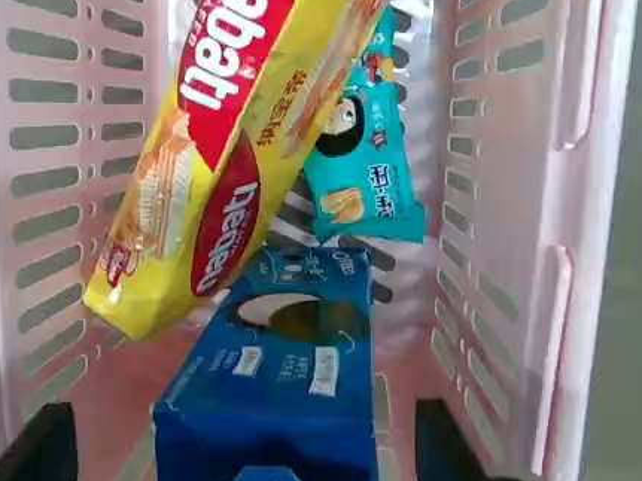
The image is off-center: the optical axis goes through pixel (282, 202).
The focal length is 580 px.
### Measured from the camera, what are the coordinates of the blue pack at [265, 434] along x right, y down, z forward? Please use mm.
(-4, 59, 147)

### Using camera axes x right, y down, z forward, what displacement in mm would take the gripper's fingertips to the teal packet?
(44, -73, 117)

